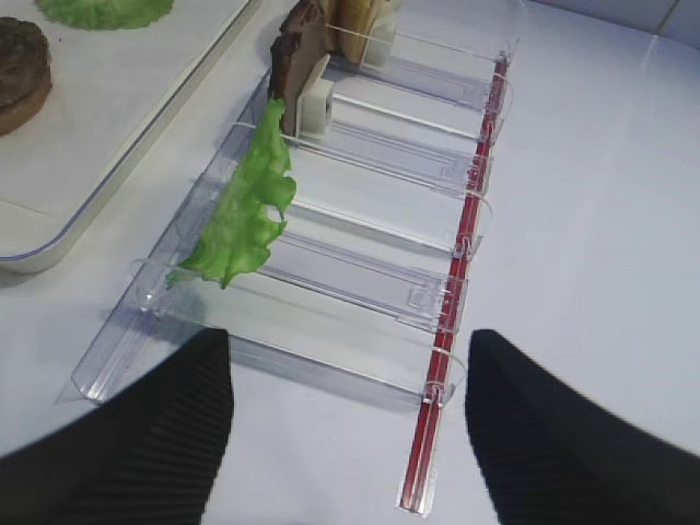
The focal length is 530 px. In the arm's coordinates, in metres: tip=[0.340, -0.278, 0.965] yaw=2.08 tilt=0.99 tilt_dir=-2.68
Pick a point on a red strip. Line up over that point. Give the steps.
Red strip: pixel (411, 502)
Spot straight below the gripper: (322, 495)
Gap right in the picture ≈ 0.043 m
Gap up in the picture ≈ -0.002 m
Picture right, in the arm's axes = (cos(yaw), sin(yaw)) = (cos(2.08), sin(2.08)) = (-0.487, 0.873)
Picture up, in the arm's axes = (-sin(yaw), cos(yaw)) = (-0.873, -0.487)
Move = gap right × picture right + gap up × picture up = 0.043 × (-0.487, 0.873) + (-0.002) × (-0.873, -0.487) = (-0.019, 0.039) m
Goal = tip + move = (0.340, -0.278) + (-0.019, 0.039) = (0.321, -0.239) m
Distance to move = √((-0.019)² + 0.039²) = 0.043 m
Lined up to begin with (within 0.02 m)? 0.043 ≥ 0.02, so no
